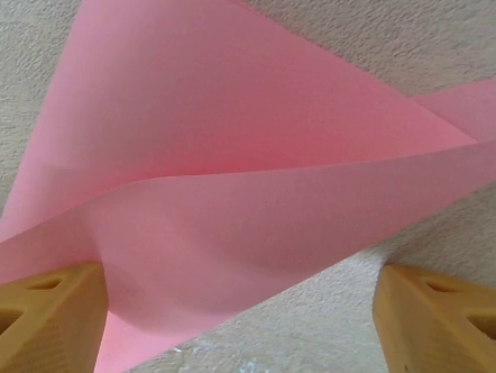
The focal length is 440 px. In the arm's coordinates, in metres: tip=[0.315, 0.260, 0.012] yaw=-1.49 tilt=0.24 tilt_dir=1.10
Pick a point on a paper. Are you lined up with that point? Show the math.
Paper: at (213, 158)
Spot straight below the gripper: (245, 282)
Offset right in the image ≈ -0.006 m
Offset up in the image ≈ 0.029 m
Image right, in the arm's axes = (cos(yaw), sin(yaw)) = (cos(-1.49), sin(-1.49)) = (0.081, -0.997)
Image up, in the arm's axes = (-sin(yaw), cos(yaw)) = (0.997, 0.081)
Move = offset right * image right + offset up * image up = -0.006 * (0.081, -0.997) + 0.029 * (0.997, 0.081) = (0.028, 0.008) m
Goal = tip + move = (0.315, 0.260) + (0.028, 0.008) = (0.343, 0.268) m
Distance to move = sqrt(0.028^2 + 0.008^2) = 0.029 m
Lined up (within 0.02 m)? 0.029 >= 0.02, so no
